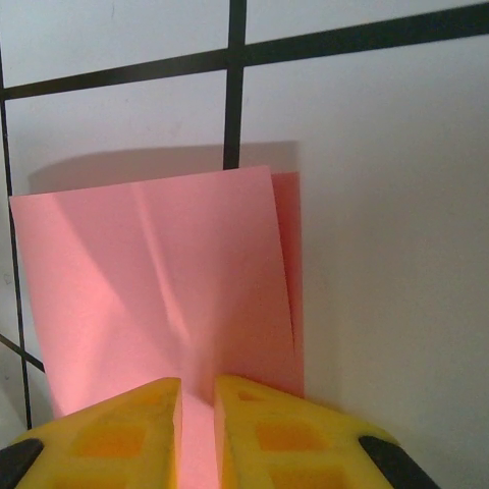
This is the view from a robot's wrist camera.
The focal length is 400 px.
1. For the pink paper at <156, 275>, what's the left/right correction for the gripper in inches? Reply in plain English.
The left-right offset of the pink paper at <156, 275> with respect to the end effector is 0.4 in left.
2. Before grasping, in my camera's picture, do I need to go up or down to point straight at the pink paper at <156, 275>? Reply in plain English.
For the jaws to point directly at the pink paper at <156, 275>, the camera frame direction is up.
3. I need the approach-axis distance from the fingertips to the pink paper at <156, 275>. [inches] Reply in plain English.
Depth-wise, along the approach, the pink paper at <156, 275> lies in front of the fingers by 0.7 in.
